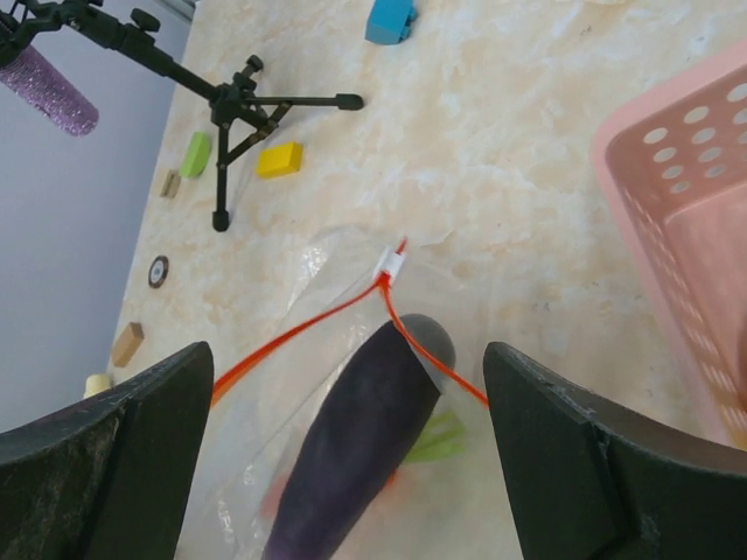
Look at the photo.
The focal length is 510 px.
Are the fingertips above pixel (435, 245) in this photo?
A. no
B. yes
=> A. no
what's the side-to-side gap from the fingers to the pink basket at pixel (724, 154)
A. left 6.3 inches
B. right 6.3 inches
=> B. right 6.3 inches
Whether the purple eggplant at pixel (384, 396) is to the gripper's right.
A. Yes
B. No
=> A. Yes
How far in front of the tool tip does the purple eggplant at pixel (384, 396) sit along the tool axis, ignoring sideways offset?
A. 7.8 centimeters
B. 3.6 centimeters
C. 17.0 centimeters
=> B. 3.6 centimeters
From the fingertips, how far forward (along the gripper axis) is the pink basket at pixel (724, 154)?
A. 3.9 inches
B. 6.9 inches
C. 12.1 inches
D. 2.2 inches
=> A. 3.9 inches
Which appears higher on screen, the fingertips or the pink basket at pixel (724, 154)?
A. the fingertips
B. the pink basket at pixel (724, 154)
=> B. the pink basket at pixel (724, 154)
